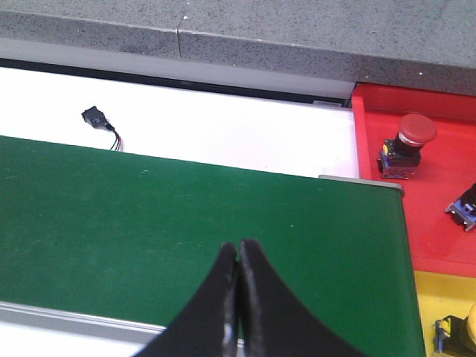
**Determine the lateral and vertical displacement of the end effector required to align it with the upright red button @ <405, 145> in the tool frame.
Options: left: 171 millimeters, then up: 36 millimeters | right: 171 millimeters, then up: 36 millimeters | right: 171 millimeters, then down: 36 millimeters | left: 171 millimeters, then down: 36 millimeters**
right: 171 millimeters, then down: 36 millimeters

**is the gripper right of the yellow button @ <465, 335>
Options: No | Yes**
No

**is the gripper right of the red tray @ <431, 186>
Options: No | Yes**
No

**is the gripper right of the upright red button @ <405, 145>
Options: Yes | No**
No

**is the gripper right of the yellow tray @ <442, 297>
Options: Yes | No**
No

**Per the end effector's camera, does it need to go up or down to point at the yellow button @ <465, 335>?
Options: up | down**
down

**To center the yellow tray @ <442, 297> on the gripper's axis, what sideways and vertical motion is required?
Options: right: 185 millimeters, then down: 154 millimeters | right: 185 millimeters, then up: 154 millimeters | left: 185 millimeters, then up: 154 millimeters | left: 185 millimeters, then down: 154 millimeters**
right: 185 millimeters, then down: 154 millimeters

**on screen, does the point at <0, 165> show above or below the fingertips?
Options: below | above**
above

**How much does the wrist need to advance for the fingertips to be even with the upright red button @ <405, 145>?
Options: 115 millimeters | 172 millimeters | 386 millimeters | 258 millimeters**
258 millimeters

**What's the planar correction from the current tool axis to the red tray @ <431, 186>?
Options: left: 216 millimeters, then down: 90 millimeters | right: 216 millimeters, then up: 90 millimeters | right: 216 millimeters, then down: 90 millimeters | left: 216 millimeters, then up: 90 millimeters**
right: 216 millimeters, then down: 90 millimeters

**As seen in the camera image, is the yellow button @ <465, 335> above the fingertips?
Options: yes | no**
no

